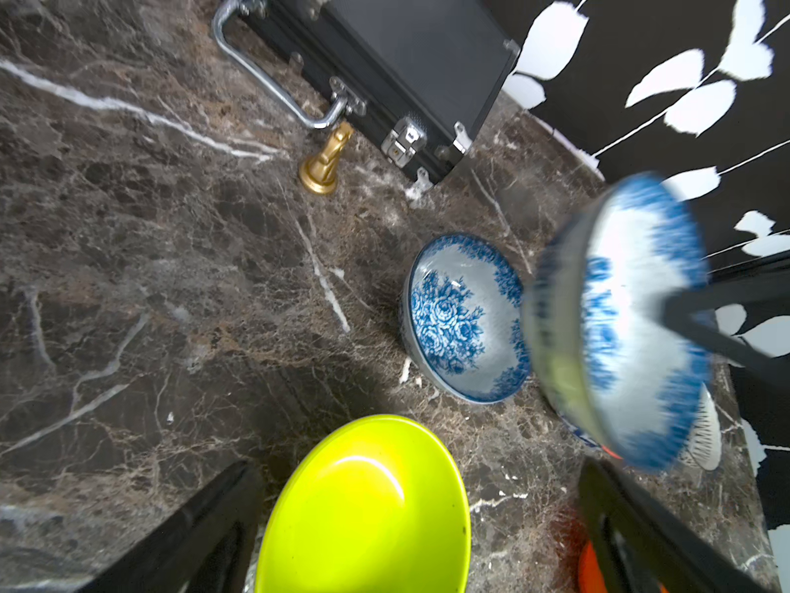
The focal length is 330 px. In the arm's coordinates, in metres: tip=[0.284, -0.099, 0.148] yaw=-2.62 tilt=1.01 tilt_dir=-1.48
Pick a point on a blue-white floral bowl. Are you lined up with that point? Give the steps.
Blue-white floral bowl: pixel (621, 373)
Going straight down, the gripper lands at: (295, 458)
Error right in the picture ≈ 0.134 m
Error up in the picture ≈ 0.040 m
Picture right, in the arm's axes = (cos(yaw), sin(yaw)) = (cos(-2.62), sin(-2.62)) = (-0.867, -0.498)
Picture up, in the arm's axes = (-sin(yaw), cos(yaw)) = (0.498, -0.867)
Move = error right × picture right + error up × picture up = 0.134 × (-0.867, -0.498) + 0.040 × (0.498, -0.867) = (-0.096, -0.101) m
Target = tip + move = (0.284, -0.099) + (-0.096, -0.101) = (0.188, -0.200) m
Length of the move = √((-0.096)² + (-0.101)²) = 0.139 m
Lined up (within 0.02 m)? 0.139 ≥ 0.02, so no
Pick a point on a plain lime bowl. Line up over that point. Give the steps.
Plain lime bowl: pixel (368, 524)
Going straight down, the gripper lands at: (295, 458)
Error right in the picture ≈ 0.045 m
Error up in the picture ≈ -0.034 m
Picture right, in the arm's axes = (cos(yaw), sin(yaw)) = (cos(-2.62), sin(-2.62)) = (-0.867, -0.498)
Picture up, in the arm's axes = (-sin(yaw), cos(yaw)) = (0.498, -0.867)
Move = error right × picture right + error up × picture up = 0.045 × (-0.867, -0.498) + (-0.034) × (0.498, -0.867) = (-0.056, 0.007) m
Target = tip + move = (0.284, -0.099) + (-0.056, 0.007) = (0.228, -0.092) m
Length of the move = √((-0.056)² + 0.007²) = 0.056 m
Lined up already (within 0.02 m)? 0.056 ≥ 0.02, so no
